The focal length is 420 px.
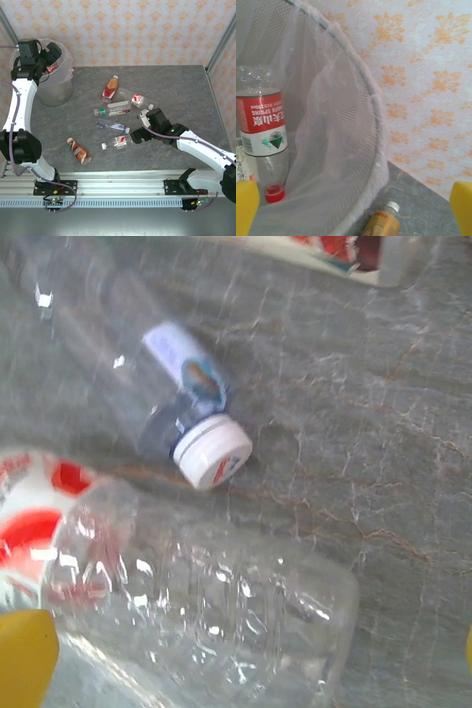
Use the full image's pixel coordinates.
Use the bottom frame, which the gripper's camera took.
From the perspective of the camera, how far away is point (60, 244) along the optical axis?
0.195 meters

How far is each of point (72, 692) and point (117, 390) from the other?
14.3 cm

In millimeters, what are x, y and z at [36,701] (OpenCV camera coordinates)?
(-42, 49, 89)

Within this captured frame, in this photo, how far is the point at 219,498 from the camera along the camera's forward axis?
0.209 m

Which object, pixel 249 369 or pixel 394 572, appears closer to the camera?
pixel 394 572

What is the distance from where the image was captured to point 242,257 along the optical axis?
23.8 centimetres

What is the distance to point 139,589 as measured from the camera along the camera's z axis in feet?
0.479

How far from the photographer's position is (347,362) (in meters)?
0.215

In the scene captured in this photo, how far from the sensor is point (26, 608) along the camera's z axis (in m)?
0.157

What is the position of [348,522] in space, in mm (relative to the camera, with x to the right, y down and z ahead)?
(54, 24, 197)

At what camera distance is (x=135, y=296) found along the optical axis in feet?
0.625

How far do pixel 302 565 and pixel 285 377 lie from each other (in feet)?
0.354

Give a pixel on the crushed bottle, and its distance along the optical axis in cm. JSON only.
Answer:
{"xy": [182, 593], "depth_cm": 14.4}

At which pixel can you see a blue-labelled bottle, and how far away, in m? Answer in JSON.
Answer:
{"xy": [145, 382], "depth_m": 0.174}

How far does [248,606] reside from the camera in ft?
0.456

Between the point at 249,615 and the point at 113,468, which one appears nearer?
the point at 249,615

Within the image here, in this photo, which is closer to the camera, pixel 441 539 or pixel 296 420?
pixel 441 539

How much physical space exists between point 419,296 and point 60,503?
0.665ft

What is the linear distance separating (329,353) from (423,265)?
7.3cm
